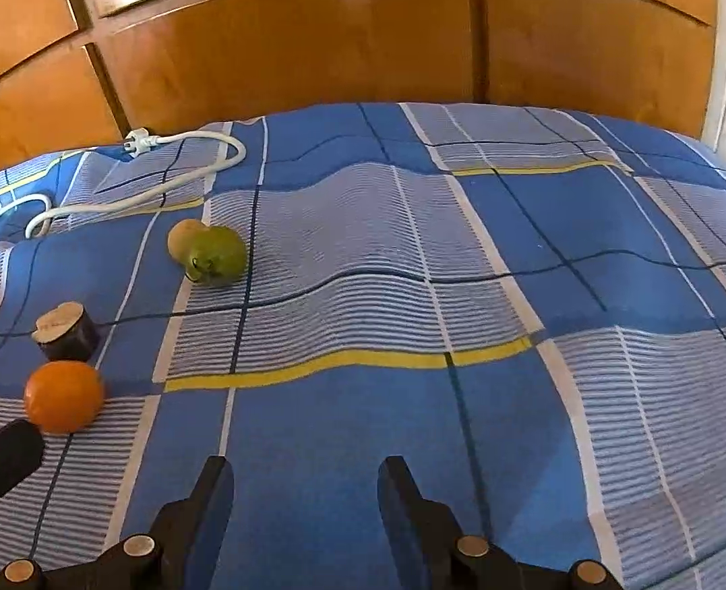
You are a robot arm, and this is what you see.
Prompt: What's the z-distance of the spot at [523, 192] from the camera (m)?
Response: It's 0.258 m away.

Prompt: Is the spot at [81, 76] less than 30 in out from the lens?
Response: Yes.

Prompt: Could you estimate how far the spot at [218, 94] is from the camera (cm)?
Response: The camera is 37.6 cm from the spot at [218, 94].

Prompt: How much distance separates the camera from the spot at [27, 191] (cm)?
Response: Maybe 36.2 cm.

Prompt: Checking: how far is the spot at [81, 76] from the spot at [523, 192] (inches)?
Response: 17.2 in

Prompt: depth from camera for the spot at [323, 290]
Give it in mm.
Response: That's 199 mm.

